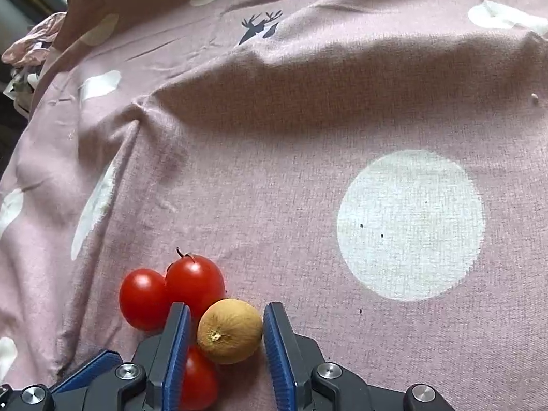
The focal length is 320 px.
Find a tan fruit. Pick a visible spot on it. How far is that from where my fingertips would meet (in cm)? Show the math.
Where the fingertips would meet: at (229, 318), depth ≈ 12.9 cm
Tan fruit: at (228, 336), depth ≈ 11.6 cm
Forward = object depth - fingertip depth = 11.6 - 12.9 = -1.3 cm
Right of the fingertips ≈ 0.0 cm
Down from the fingertips ≈ 0.4 cm
Straight-line distance = √(forward² + right² + down²) = √((-1.3)² + 0.0² + 0.4²) = 1.4 cm
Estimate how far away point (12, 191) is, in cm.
31.5
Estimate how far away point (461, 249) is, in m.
0.102
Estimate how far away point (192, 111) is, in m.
0.188
